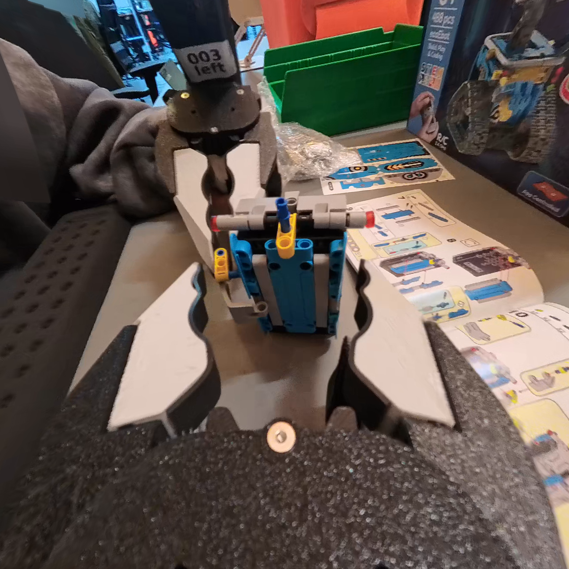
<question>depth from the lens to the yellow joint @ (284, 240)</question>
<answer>10.9 cm</answer>
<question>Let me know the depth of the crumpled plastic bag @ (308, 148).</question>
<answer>31.8 cm</answer>
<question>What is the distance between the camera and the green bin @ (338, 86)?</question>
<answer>37.0 cm</answer>
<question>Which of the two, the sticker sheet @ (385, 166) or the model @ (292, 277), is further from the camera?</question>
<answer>the sticker sheet</answer>
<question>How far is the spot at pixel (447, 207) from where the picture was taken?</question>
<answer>27.5 cm</answer>
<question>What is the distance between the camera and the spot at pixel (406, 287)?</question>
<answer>19.6 cm</answer>
